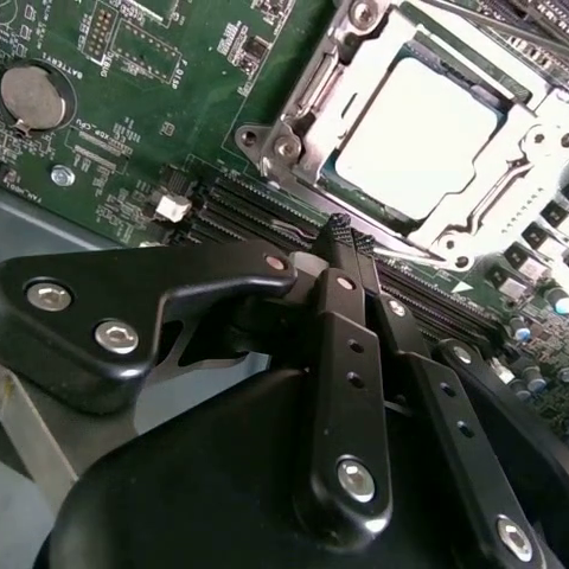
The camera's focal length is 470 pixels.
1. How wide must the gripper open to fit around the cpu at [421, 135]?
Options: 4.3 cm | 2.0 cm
4.3 cm
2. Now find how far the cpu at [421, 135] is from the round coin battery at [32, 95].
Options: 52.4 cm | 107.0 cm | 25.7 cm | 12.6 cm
12.6 cm
